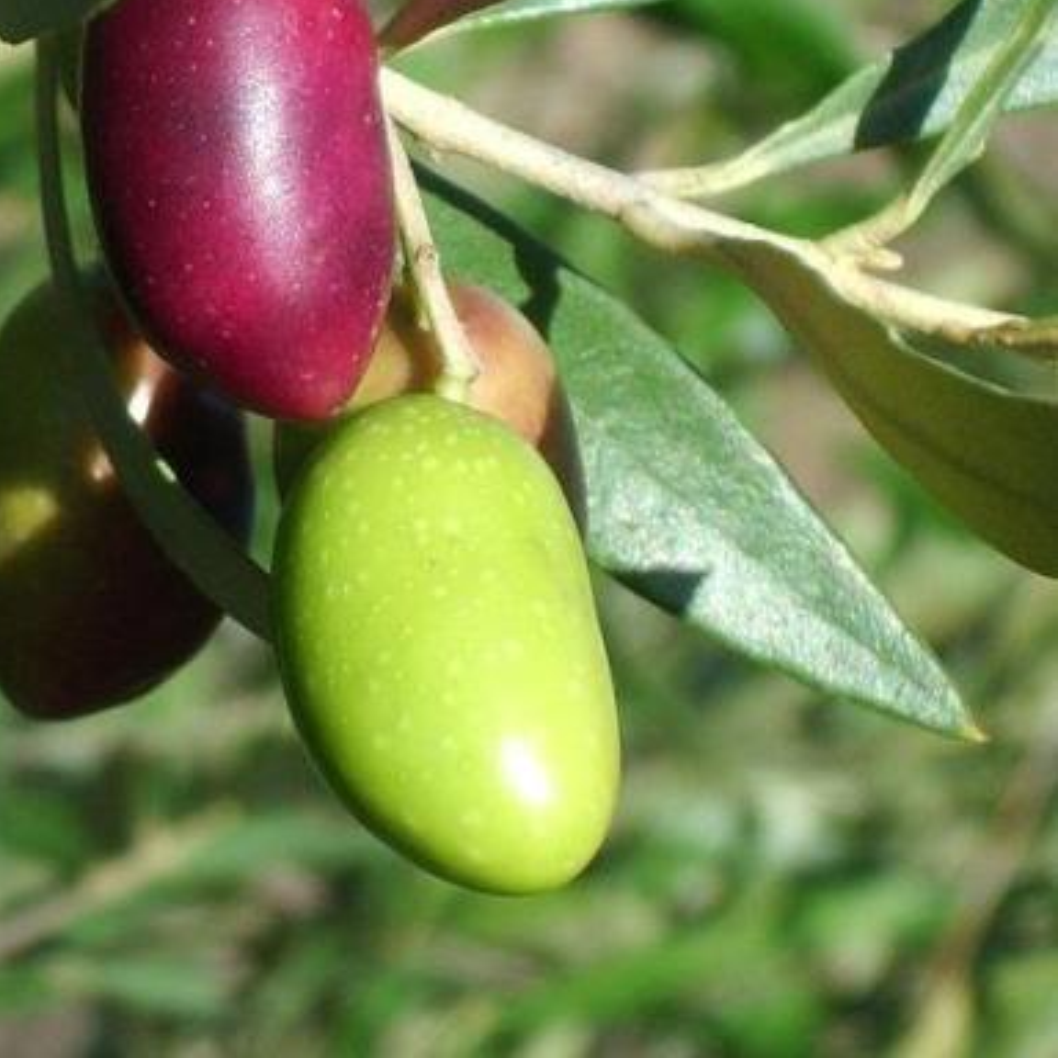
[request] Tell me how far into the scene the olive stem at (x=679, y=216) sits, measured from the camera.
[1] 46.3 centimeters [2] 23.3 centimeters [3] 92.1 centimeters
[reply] 2
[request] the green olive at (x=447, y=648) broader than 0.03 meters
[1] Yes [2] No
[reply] 2
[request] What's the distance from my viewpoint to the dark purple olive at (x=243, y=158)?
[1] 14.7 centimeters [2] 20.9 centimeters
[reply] 2
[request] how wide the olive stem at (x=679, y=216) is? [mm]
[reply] 2 millimeters
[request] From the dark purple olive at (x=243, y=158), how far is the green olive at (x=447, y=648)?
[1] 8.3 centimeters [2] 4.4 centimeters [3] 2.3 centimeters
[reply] 3
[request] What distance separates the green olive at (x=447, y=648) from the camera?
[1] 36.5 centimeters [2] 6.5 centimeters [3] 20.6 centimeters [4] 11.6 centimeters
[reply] 3
